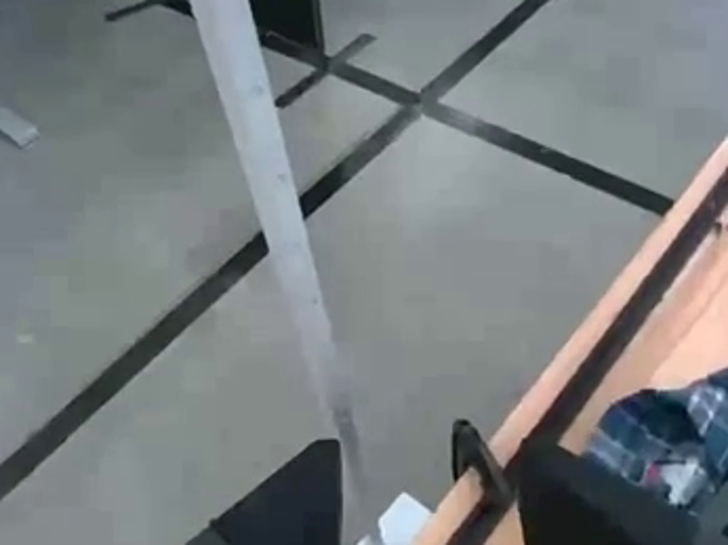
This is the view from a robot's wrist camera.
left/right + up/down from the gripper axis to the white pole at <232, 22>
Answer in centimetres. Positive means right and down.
[-9.6, -10.5]
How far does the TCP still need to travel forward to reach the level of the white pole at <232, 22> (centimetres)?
34.6
